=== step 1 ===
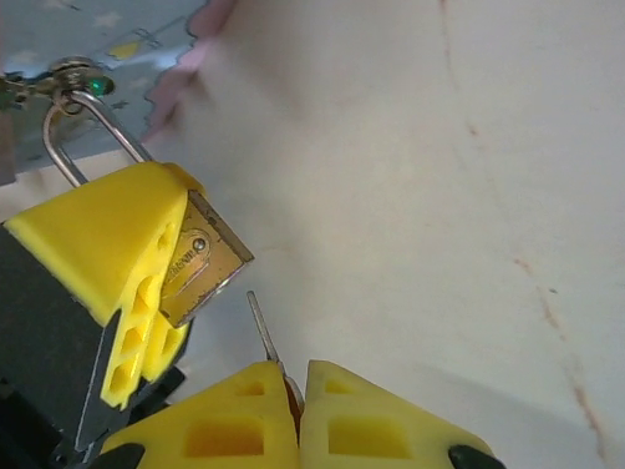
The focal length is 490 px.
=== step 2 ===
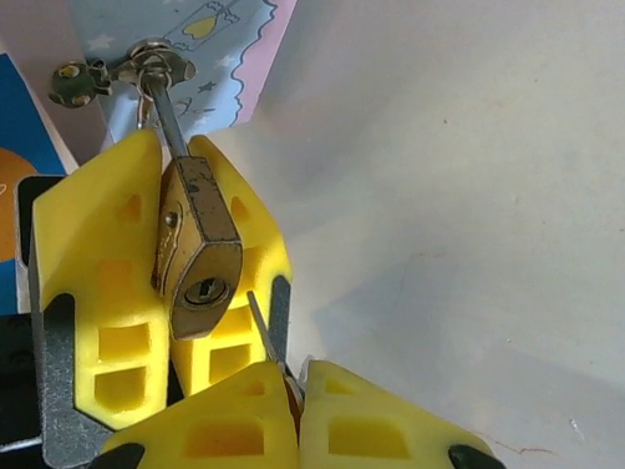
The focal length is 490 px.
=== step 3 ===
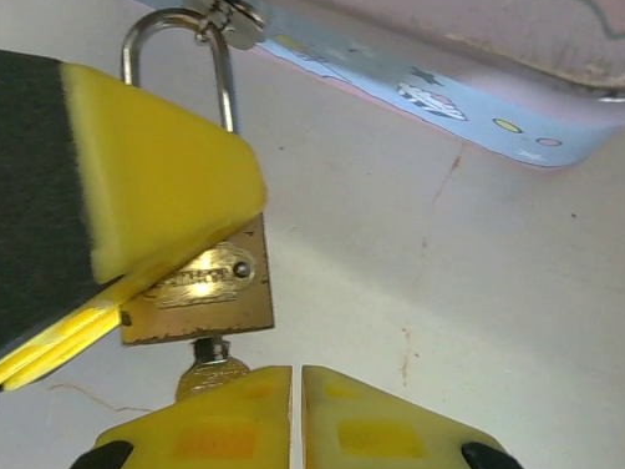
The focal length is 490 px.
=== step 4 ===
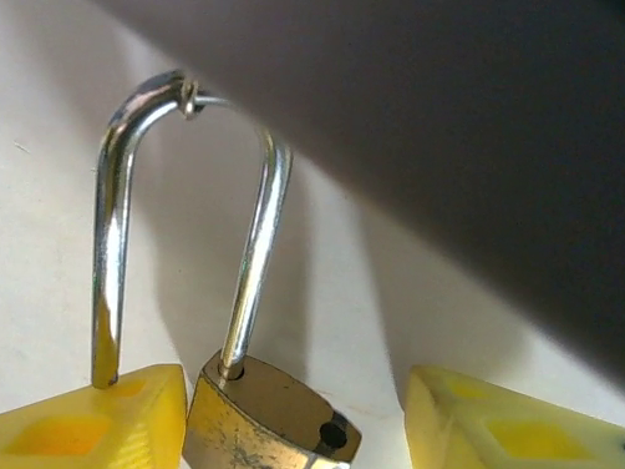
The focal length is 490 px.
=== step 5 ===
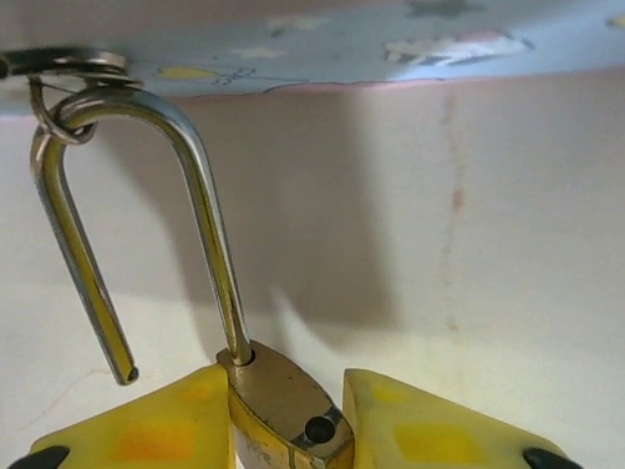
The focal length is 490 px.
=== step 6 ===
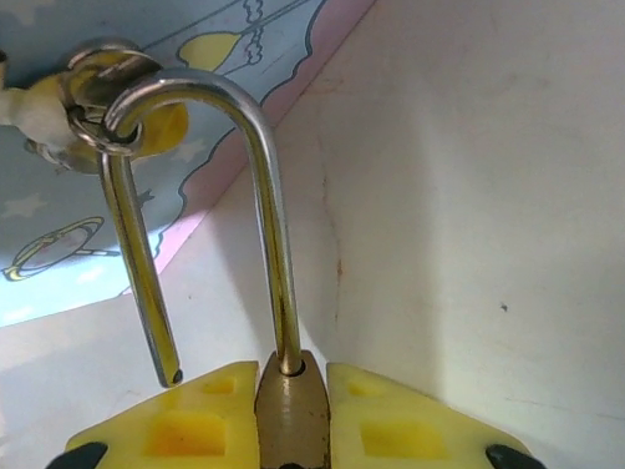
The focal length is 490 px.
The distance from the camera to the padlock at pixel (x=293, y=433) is 7.6 centimetres.
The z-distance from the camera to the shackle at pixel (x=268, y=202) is 7.2 centimetres.
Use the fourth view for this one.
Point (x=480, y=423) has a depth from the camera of 7.1 centimetres.
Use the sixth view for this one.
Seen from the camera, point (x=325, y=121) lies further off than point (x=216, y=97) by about 3.0 centimetres.
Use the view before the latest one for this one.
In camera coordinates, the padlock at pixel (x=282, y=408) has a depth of 8.3 centimetres.
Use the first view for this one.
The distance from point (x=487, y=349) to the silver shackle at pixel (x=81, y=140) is 16.0 centimetres.
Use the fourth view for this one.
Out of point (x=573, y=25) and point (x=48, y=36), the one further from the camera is point (x=48, y=36).
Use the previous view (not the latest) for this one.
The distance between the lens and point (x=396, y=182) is 9.1 centimetres.
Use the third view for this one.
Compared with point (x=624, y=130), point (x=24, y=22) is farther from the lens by 6.6 centimetres.
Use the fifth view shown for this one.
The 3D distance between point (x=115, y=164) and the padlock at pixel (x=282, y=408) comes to 7.0 centimetres.
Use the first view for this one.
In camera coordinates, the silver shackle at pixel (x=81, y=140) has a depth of 18.2 centimetres.
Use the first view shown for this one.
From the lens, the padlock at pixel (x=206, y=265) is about 12.7 centimetres away.
